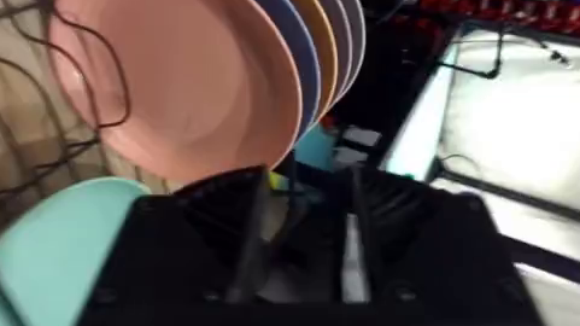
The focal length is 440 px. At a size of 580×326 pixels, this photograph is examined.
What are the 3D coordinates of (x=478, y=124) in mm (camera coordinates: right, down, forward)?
(1189, -240, 2739)

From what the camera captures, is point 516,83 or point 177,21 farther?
point 516,83

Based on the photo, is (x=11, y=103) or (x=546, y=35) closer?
(x=11, y=103)

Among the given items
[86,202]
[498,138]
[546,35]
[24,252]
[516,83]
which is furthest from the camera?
[498,138]

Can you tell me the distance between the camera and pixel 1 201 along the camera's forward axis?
31.0 centimetres

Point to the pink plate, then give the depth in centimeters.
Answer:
[185, 67], 31.0 centimeters

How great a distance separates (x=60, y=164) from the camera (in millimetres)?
326

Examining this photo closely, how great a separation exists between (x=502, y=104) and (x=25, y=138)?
106.96 inches

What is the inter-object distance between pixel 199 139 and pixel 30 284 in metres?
0.16

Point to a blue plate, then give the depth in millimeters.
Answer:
(290, 18), 272 millimeters

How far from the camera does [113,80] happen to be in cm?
32.7

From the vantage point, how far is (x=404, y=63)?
208.2 centimetres

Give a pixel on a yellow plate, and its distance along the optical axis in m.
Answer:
[318, 12], 0.289 m

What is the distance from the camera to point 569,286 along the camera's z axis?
1184 millimetres

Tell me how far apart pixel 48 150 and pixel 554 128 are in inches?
109.02

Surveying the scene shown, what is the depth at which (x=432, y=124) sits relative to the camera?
236.6 cm

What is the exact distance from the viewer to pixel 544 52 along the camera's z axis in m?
2.29

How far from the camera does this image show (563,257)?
3.825 ft

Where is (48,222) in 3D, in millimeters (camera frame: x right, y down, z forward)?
(-175, 43, 329)

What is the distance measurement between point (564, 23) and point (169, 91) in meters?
4.13
